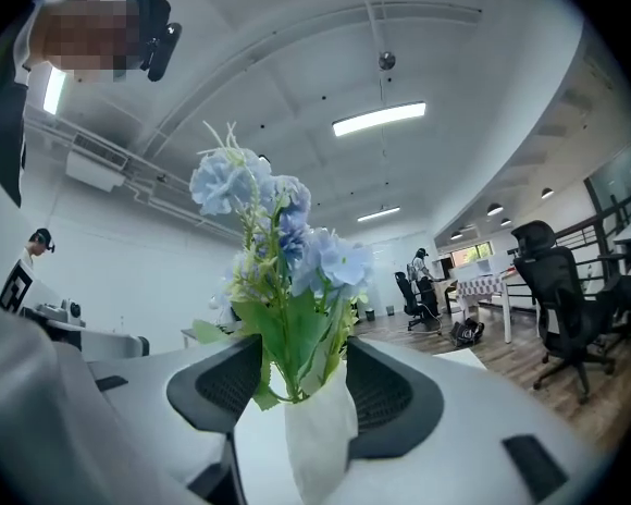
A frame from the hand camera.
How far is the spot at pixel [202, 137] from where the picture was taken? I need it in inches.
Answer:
81.3 inches.
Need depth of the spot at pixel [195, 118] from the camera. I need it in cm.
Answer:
169.4 centimeters.
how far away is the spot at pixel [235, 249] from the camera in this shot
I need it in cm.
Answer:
433.0 centimeters.
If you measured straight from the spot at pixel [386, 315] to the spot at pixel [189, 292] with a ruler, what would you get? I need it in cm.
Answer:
535.3 centimeters.
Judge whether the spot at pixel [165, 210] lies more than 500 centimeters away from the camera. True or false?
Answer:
False.
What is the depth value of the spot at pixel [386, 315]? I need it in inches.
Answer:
188.7 inches.
